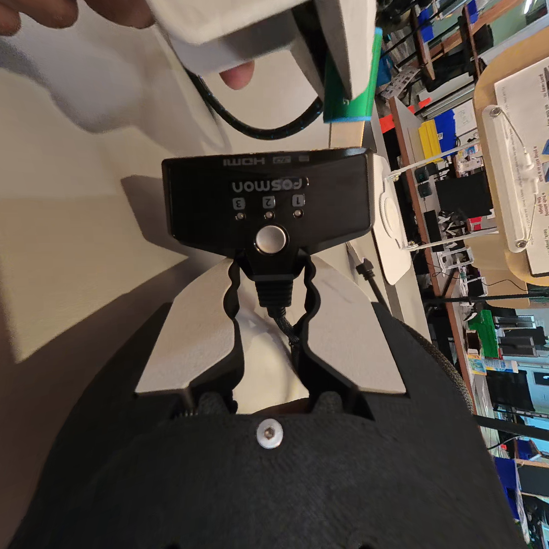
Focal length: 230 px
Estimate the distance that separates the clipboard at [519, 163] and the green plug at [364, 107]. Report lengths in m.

Looks like 0.407 meters.

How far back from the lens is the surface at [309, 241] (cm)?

Approximately 11.1 centimeters.

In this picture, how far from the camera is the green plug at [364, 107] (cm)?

Looks like 9.0 centimeters.

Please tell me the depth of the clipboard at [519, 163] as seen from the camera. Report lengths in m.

It's 0.329 meters away.

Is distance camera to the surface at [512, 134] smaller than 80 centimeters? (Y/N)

Y

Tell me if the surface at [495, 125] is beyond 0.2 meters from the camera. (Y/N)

Y

